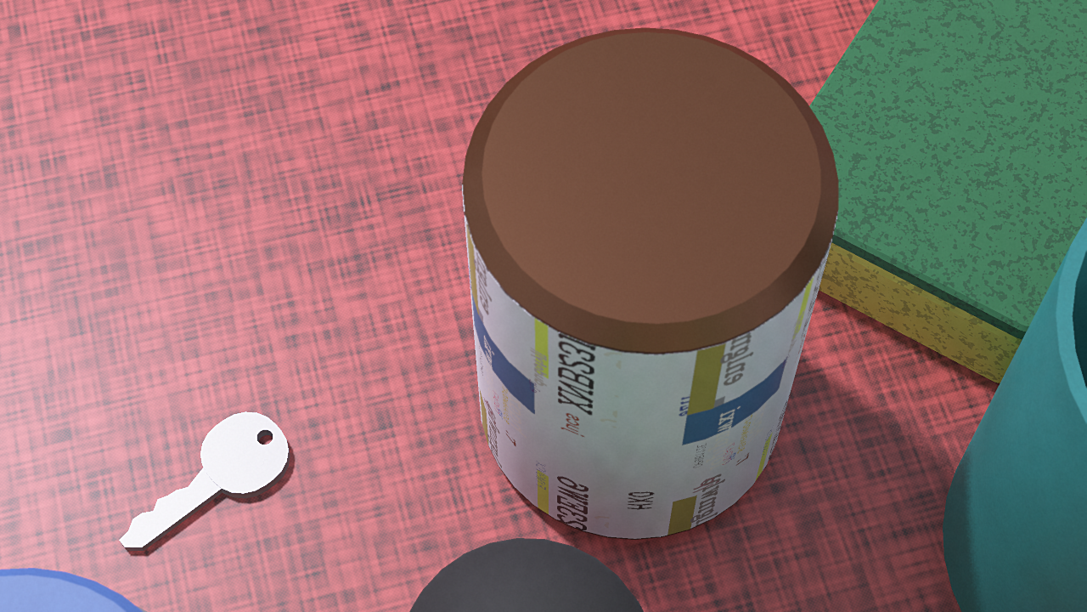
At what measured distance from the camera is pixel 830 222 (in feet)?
1.188

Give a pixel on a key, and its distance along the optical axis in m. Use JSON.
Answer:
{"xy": [220, 473], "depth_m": 0.450}

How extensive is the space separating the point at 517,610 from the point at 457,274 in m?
0.122

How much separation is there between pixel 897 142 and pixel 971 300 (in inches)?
1.79

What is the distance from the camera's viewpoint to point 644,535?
1.441 ft

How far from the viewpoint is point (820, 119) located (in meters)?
0.462

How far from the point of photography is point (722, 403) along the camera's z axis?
14.93 inches

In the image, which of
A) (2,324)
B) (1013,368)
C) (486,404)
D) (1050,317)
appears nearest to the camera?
(1050,317)

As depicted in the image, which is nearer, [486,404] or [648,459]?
[648,459]

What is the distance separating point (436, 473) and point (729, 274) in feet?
0.414

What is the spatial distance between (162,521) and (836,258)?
17.4cm

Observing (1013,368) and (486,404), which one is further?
(486,404)

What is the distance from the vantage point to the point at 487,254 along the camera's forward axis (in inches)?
14.13

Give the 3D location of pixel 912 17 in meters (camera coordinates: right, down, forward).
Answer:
(0.094, -0.073, 0.476)

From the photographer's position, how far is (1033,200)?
0.451 metres

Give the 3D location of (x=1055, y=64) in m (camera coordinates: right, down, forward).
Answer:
(0.128, -0.061, 0.469)

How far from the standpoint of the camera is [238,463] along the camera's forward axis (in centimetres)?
45.1

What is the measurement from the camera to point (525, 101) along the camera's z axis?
1.218ft
